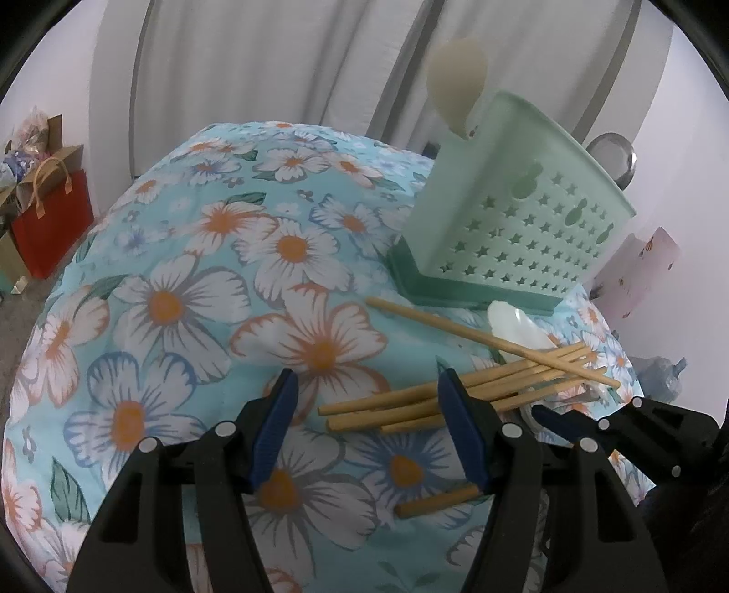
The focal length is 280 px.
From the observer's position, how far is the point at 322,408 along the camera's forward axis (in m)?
0.107

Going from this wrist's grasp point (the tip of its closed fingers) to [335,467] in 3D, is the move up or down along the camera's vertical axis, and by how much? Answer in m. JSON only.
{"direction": "down", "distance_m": 0.027}

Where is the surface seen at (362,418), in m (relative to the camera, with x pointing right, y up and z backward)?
(-0.001, -0.045, -0.107)

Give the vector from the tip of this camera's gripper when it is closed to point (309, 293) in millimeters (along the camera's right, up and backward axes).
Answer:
(-26, 41, -1)

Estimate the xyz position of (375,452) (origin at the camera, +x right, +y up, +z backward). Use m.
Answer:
(0.004, -0.059, -0.104)

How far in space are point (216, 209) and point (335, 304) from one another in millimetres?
108

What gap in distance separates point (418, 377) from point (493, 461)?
66mm

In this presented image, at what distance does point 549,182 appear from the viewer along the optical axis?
0.404ft

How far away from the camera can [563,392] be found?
168 mm

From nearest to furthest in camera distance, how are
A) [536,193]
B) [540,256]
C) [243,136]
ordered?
[536,193]
[540,256]
[243,136]

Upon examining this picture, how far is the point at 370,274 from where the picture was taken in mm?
168

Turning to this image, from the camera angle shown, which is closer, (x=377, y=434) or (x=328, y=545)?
(x=328, y=545)

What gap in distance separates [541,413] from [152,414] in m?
0.190

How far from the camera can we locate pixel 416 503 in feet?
0.307

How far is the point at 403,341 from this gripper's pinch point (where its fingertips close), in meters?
0.028

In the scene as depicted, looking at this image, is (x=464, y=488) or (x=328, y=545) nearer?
(x=328, y=545)

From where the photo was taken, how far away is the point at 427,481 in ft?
0.334

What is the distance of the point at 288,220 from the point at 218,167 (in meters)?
0.115

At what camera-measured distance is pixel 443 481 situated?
10.4 cm

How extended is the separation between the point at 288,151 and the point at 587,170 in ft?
0.838

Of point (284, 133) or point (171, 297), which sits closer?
point (171, 297)

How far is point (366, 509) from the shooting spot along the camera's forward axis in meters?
0.087

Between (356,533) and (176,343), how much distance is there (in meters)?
0.103

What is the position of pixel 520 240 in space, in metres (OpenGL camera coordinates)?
(0.100, 0.043, -0.158)

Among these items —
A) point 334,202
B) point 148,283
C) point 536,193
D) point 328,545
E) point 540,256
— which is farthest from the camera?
point 334,202

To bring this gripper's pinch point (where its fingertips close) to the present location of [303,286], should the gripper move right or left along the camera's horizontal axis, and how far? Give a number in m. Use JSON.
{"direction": "left", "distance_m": 0.029}

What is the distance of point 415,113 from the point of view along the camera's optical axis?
33.70 inches
